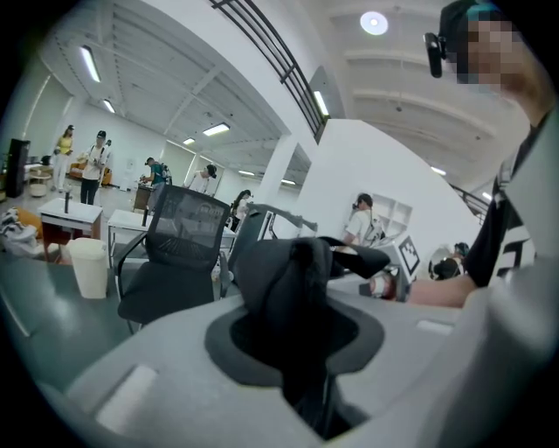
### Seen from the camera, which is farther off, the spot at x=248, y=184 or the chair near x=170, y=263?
The spot at x=248, y=184.

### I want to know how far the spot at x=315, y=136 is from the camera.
286 centimeters.

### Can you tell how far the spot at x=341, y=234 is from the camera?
228 centimeters.

